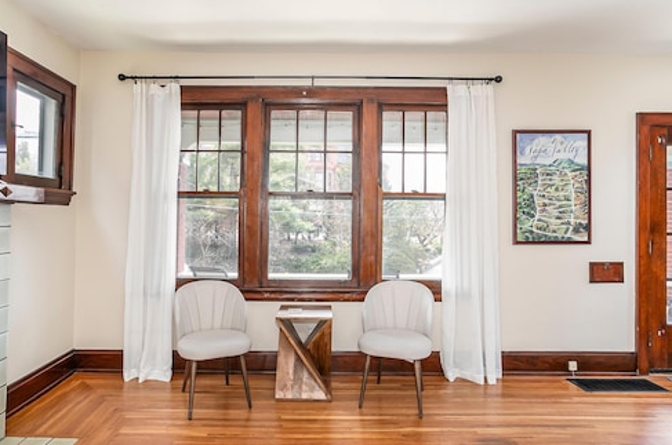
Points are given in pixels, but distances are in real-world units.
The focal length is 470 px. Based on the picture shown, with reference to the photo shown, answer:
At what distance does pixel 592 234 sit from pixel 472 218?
3.49ft

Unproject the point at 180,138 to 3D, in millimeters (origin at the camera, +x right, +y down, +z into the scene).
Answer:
(-1233, -663, 3790)

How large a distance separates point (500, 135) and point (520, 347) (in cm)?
177

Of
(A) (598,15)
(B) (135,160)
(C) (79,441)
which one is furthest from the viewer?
(B) (135,160)

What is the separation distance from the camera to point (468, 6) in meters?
3.04

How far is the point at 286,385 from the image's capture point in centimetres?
326

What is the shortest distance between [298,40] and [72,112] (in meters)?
1.88

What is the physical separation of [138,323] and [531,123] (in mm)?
3536

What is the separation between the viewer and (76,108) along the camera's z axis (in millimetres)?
3900

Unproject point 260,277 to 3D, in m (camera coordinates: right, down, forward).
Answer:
(-0.63, 0.46, 3.88)

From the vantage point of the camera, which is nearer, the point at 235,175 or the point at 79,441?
the point at 79,441

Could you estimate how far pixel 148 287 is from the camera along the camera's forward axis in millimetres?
3654

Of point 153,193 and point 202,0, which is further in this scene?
point 153,193

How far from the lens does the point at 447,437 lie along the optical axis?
2.67 metres

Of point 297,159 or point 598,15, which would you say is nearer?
point 598,15

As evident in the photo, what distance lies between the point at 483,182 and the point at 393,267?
1002mm

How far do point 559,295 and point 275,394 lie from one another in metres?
2.43

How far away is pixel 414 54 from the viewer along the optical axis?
3.87m

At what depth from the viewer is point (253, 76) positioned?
3878mm

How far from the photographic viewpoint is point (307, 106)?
3986mm

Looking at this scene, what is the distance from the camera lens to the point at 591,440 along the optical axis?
8.58 ft

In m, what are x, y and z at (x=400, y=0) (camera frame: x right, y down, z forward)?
(0.41, -1.38, 2.98)

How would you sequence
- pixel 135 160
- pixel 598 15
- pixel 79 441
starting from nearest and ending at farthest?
pixel 79 441, pixel 598 15, pixel 135 160
